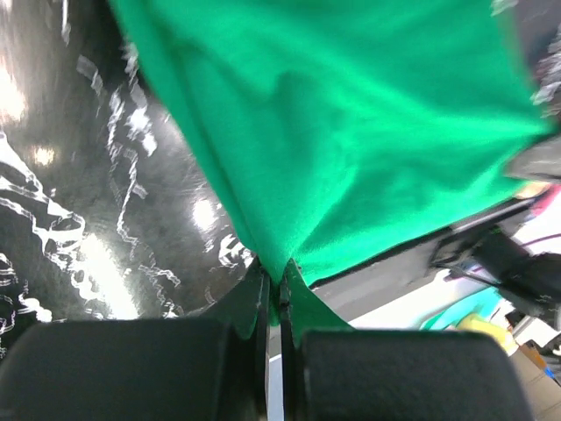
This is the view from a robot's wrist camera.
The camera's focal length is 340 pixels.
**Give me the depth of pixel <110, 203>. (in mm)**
214 mm

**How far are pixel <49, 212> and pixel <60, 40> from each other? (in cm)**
9.8 cm

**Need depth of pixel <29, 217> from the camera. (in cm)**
19.6 cm

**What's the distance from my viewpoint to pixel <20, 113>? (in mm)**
163 mm

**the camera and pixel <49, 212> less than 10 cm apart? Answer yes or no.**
no

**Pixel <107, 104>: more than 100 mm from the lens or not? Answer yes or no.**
yes

